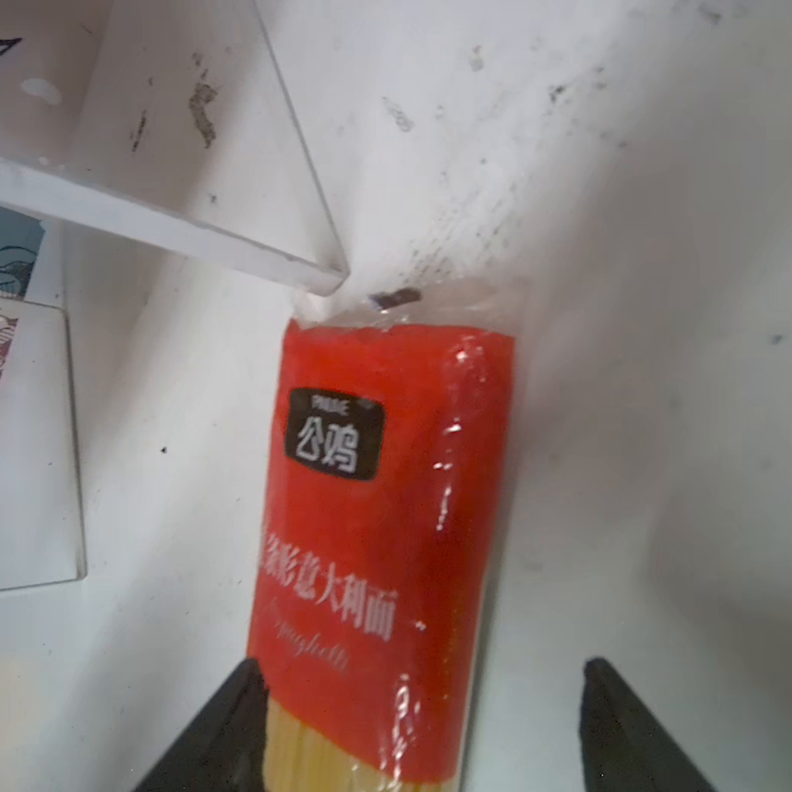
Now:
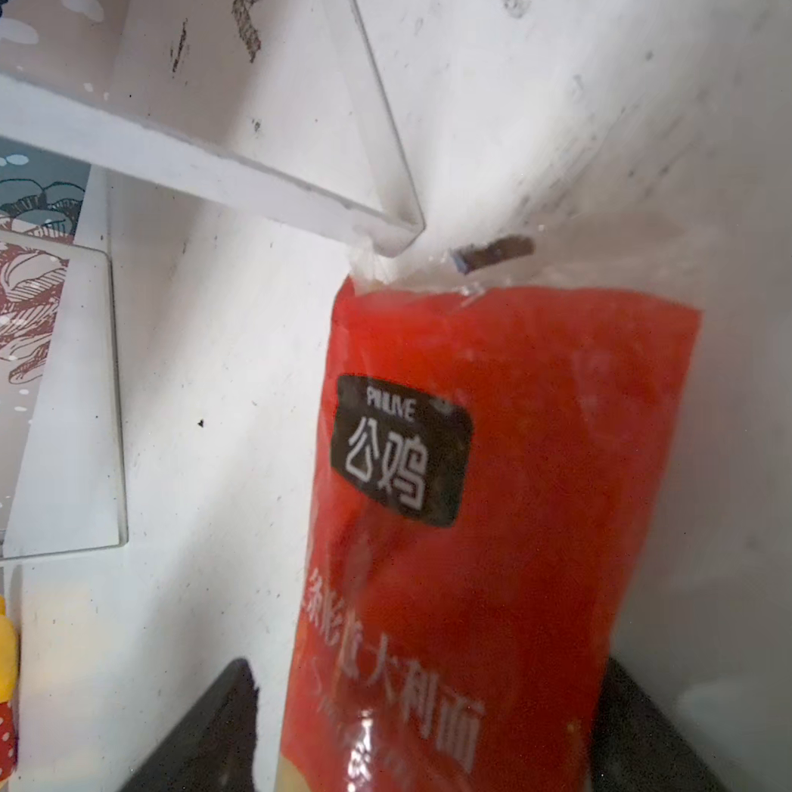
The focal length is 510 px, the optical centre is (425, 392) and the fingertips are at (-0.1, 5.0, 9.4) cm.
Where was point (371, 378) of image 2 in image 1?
[315, 388]
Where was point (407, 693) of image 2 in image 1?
[345, 600]
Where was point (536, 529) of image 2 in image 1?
[428, 476]
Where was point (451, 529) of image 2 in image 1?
[373, 482]
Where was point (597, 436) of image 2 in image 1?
[463, 418]
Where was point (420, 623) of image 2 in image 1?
[355, 549]
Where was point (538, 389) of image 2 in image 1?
[427, 389]
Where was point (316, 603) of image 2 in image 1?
[273, 559]
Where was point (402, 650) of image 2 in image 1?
[343, 571]
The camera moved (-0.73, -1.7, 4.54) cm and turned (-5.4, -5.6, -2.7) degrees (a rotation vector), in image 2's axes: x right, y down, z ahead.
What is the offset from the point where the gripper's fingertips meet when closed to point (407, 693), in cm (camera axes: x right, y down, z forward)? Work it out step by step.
In image 1: (345, 600)
Lens distortion: small
Without the rotation = (345, 600) rotated by (5.4, 5.6, 2.7) degrees = (389, 541)
Shift in y = 541 - 693 = -152 px
Pixels from centre = 541 - 392 = 149 px
Depth = (focal length × move down - pixels from centre × move ahead) / shift = (510 × (-1.7) - 149 × 4.54) / (-152) = (-867 - 676.46) / (-152) = -1543.46 / (-152) = 10.2 cm
Right of the camera ≈ -0.4 cm
Down from the camera ≈ 5.7 cm
From the fingertips = (right, down, depth) - fingertips = (-0.4, 5.7, 10.2) - (-0.1, 5.0, 9.4) = (-0.3, 0.7, 0.8) cm
Between the fingers? yes
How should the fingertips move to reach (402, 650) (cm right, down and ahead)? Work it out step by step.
In image 1: (343, 571)
Lens distortion: small
Without the rotation = (343, 571) rotated by (5.4, 5.6, 2.7) degrees = (388, 514)
Shift in y = 514 - 650 = -136 px
Pixels from centre = 514 - 392 = 122 px
Depth = (focal length × move down - pixels from centre × move ahead) / shift = (510 × (-1.7) - 122 × 4.54) / (-136) = (-867 - 553.88) / (-136) = -1420.88 / (-136) = 10.4 cm
Right of the camera ≈ -0.5 cm
Down from the camera ≈ 4.9 cm
From the fingertips = (right, down, depth) - fingertips = (-0.5, 4.9, 10.4) - (-0.1, 5.0, 9.4) = (-0.4, -0.1, 1.0) cm
Between the fingers? maybe
